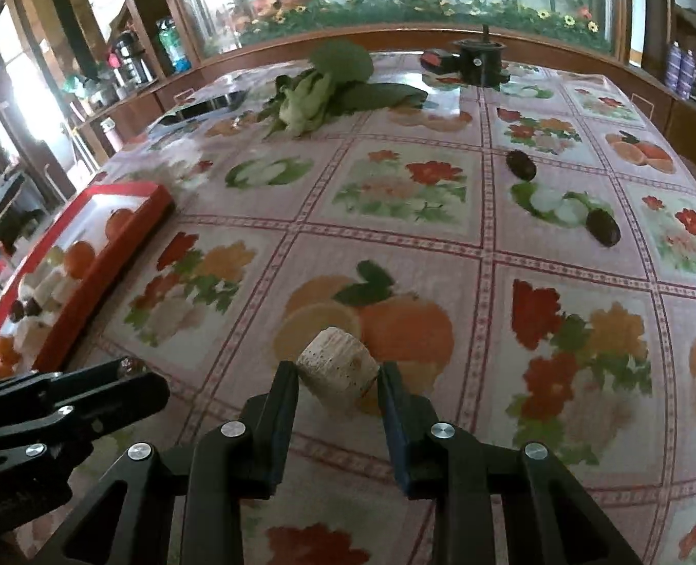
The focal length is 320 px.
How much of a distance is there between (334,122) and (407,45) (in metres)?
0.932

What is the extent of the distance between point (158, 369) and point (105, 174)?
16.07 inches

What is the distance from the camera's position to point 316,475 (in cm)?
11.4

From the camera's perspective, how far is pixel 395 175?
0.733 feet

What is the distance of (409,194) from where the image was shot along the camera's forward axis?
208 millimetres

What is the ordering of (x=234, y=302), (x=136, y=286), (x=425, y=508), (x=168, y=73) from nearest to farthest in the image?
(x=425, y=508) → (x=234, y=302) → (x=136, y=286) → (x=168, y=73)

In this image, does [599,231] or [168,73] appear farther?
[168,73]

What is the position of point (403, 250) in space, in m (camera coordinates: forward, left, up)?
(0.179, -0.032, 0.019)

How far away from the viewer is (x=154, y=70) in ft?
3.610

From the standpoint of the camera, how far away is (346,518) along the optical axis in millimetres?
101

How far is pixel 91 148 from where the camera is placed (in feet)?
4.757

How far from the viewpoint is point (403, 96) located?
30.7 cm

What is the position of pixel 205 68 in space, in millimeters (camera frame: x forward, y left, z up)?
(1082, 632, 978)

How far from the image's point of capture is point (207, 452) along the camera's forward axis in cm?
6.5

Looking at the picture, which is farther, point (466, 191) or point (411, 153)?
point (411, 153)

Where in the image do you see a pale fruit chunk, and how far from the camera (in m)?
(338, 373), 0.107 m

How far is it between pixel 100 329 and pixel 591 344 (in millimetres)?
312

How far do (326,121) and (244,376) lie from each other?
26.6cm
